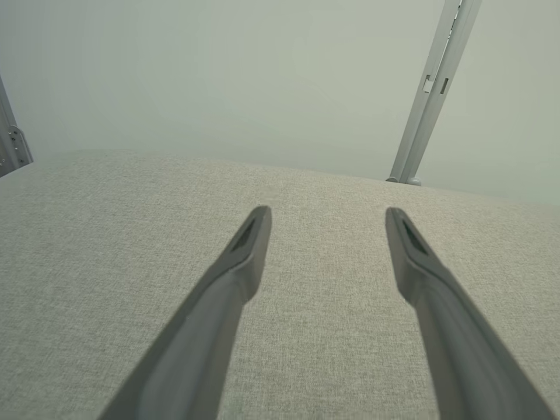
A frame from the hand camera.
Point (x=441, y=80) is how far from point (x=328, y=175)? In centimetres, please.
roughly 41.5 cm
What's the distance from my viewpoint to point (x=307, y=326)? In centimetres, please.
The depth is 21.3 cm.
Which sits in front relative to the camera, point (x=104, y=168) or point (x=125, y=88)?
Point (x=104, y=168) is nearer.
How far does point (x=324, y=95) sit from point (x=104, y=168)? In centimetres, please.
I get 46.4 cm.
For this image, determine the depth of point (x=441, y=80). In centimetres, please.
Close to 59.4 cm.
